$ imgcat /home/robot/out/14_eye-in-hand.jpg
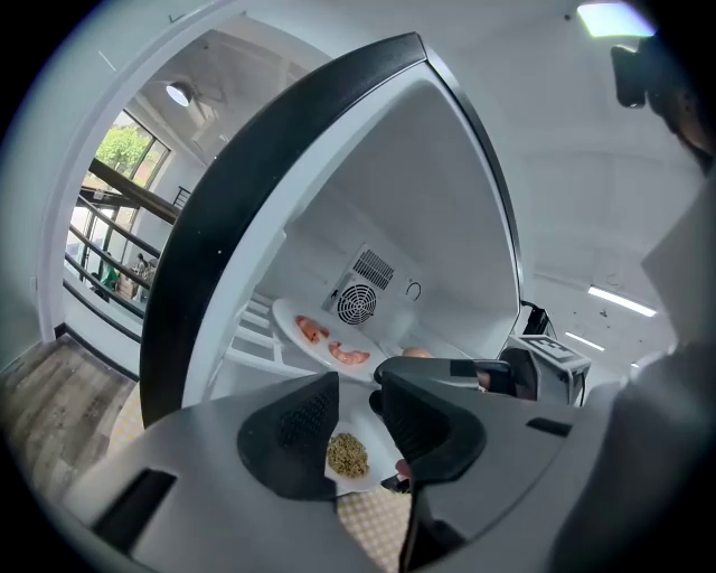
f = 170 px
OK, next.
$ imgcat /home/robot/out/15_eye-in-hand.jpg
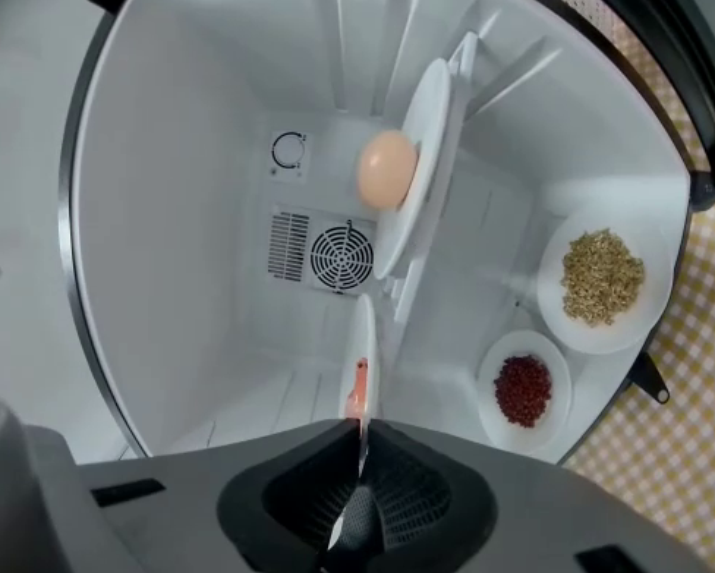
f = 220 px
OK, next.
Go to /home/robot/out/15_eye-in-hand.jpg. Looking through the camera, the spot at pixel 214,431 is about one hundred eighty-four millimetres away.
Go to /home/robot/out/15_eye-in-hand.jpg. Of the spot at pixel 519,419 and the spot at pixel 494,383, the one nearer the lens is the spot at pixel 519,419.
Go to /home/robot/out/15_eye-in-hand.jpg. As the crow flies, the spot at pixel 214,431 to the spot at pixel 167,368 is eighty-seven millimetres.
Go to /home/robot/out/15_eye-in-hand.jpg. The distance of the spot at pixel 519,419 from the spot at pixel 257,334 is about three hundred eighty-three millimetres.
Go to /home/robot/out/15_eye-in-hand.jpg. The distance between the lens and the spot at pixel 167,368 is one hundred fifty-nine millimetres.
